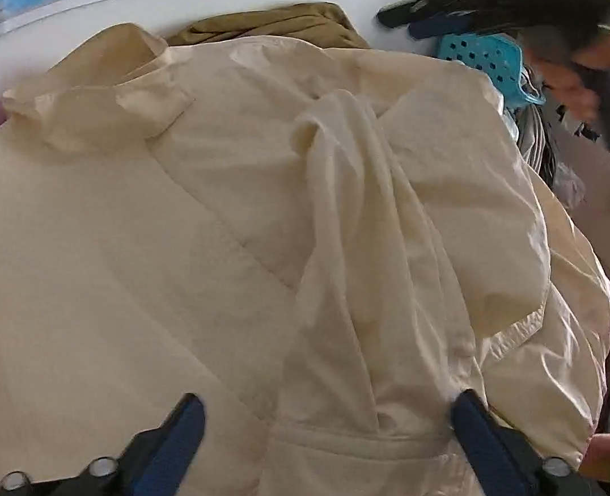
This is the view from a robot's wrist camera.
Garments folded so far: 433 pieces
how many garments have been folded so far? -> 433 pieces have been folded so far.
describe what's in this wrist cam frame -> A cream garment with a collar and folded sleeves is spread out below the gripper, with a blue perforated basket and another black device near the top right.
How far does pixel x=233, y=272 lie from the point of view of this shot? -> approx. 20.9 centimeters
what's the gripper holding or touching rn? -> The gripper's fingers are open with nothing held between them, though the right fingertip looks close to or touching the cream fabric.
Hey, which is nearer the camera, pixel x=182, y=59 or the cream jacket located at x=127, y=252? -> the cream jacket located at x=127, y=252
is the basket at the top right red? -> No, it's blue.
